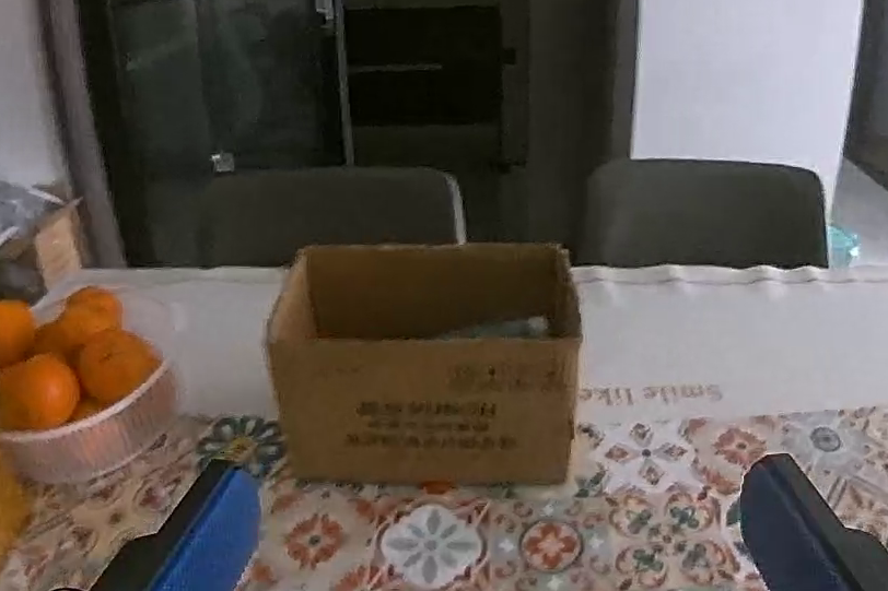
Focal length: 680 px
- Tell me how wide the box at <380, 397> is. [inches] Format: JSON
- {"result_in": 9.0}
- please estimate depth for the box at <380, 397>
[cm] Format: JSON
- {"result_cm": 49.4}
